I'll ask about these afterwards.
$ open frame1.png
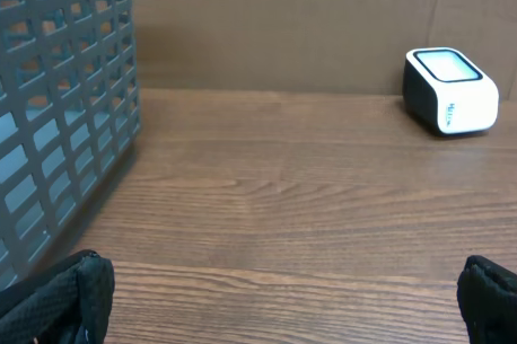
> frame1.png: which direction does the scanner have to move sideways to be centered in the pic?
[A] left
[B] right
A
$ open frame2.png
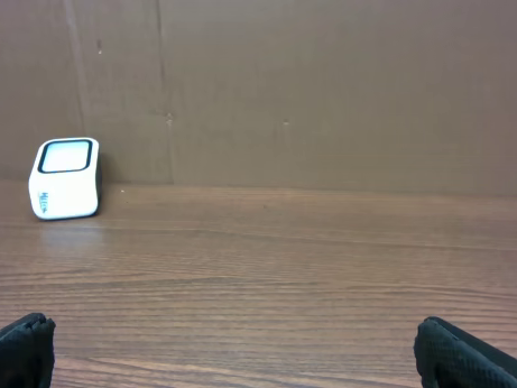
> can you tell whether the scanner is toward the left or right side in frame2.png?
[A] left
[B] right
A
